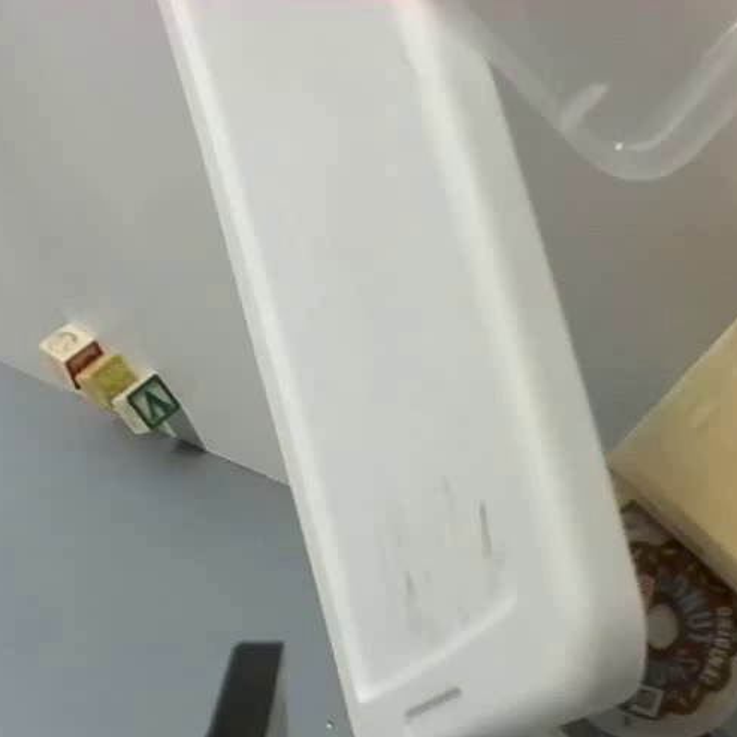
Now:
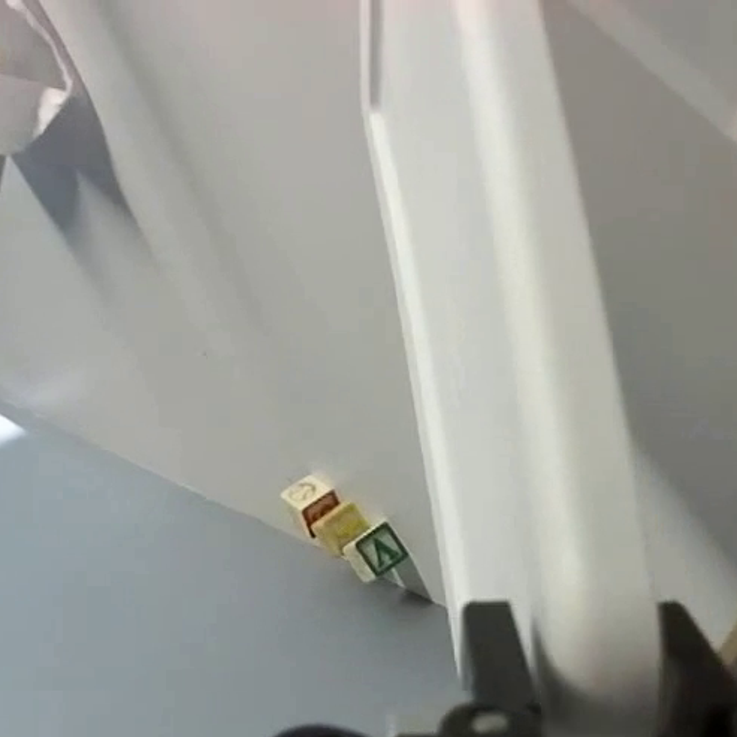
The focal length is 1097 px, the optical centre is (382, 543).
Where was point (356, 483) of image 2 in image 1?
[119, 335]
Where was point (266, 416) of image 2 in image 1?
[11, 259]
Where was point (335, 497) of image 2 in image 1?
[98, 347]
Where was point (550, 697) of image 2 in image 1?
moved
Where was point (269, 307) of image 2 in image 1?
[15, 147]
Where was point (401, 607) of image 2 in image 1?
[175, 457]
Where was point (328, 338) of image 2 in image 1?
[85, 186]
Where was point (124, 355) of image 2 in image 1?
out of view
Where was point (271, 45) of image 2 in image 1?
out of view
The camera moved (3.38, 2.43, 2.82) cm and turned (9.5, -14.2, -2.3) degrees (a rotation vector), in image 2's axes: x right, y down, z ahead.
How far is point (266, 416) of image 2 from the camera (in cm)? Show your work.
Match in image 1: (11, 259)
Lens distortion: small
With the camera's turn undone = (11, 259) rotated by (-9.5, 14.2, 2.3) degrees = (310, 448)
Shift in x = 310 - 266 = 44 px
Pixels from centre = 310 - 382 = -72 px
Depth = (focal length × move right - pixels from centre × move ahead) / shift = (1097 × 3.38 - (-72) × 2.82) / 44 = (3707.86 - (-203.04)) / 44 = 3910.9 / 44 = 88.9 cm
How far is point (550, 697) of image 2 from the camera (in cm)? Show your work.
Match in image 1: it moved, so can't triangulate
Depth by eye ≈ 14.9 cm
